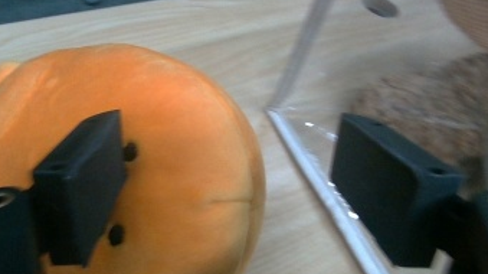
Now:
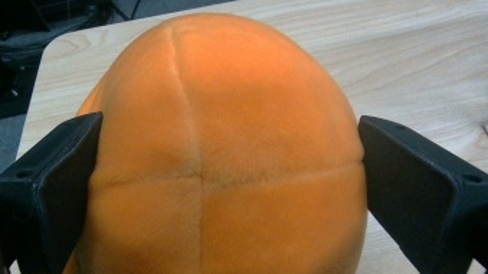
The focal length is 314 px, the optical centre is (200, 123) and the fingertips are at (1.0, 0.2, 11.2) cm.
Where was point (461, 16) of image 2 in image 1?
[254, 28]
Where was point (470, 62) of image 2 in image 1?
[259, 63]
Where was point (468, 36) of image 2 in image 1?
[258, 44]
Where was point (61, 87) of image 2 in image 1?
out of view
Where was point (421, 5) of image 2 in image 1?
[228, 19]
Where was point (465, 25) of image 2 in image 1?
[257, 35]
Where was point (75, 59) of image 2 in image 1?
out of view
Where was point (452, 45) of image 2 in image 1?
[248, 50]
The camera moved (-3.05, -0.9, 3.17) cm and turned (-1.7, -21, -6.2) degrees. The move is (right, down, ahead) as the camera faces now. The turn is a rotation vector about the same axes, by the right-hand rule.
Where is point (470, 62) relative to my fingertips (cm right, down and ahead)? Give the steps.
Same point in image 1: (259, 63)
Lens distortion: small
Corrected for the turn = (259, 63) rotated by (1.7, 21, 6.2) degrees = (402, 58)
Shift in x = 402 − 470 = -68 px
Pixels from centre = 402 − 200 = 202 px
Depth = (focal length × move right − pixels from centre × move ahead) ÷ shift = (314 × (-3.05) − 202 × 3.17) ÷ (-68) = (-957.7 − 640.34) ÷ (-68) = -1598.04 ÷ (-68) = 23.5 cm
Right of the camera ≈ 20.5 cm
Down from the camera ≈ -4.6 cm
Offset = (right, down, depth) − fingertips = (20.5, -4.6, 23.5) − (1.0, 0.2, 11.2) = (19.5, -4.8, 12.3) cm
Between the fingers? no
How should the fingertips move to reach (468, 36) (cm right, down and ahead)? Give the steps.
Same point in image 1: (258, 44)
Lens distortion: small
Corrected for the turn = (258, 44) rotated by (1.7, 21, 6.2) degrees = (404, 35)
Shift in x = 404 − 468 = -64 px
Pixels from centre = 404 − 200 = 204 px
Depth = (focal length × move right − pixels from centre × move ahead) ÷ shift = (314 × (-3.05) − 204 × 3.17) ÷ (-64) = (-957.7 − 646.68) ÷ (-64) = -1604.38 ÷ (-64) = 25.1 cm
Right of the camera ≈ 21.7 cm
Down from the camera ≈ -7.0 cm
Offset = (right, down, depth) − fingertips = (21.7, -7.0, 25.1) − (1.0, 0.2, 11.2) = (20.7, -7.2, 13.9) cm
Between the fingers? no
